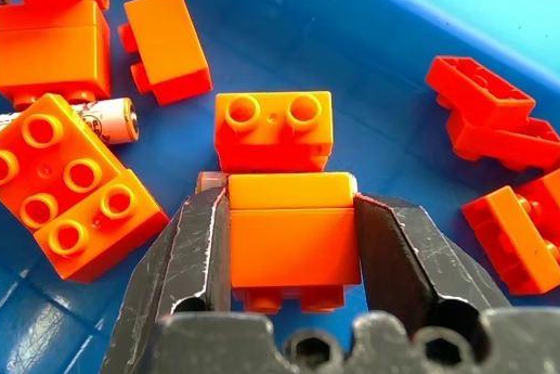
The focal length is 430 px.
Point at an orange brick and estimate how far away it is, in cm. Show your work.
Pixel: (116, 219)
Edges: (52, 264), (151, 196)
Apparent span = sqrt((151 - 52)^2 + (264 - 196)^2) = 120 px
Real span: about 3.1 cm
Depth = focal length * real span / apparent span = 430 * 3.1 / 120 = 11.1 cm
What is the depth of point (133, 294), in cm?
6.8
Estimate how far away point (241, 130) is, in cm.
11.4
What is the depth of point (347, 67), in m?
0.155
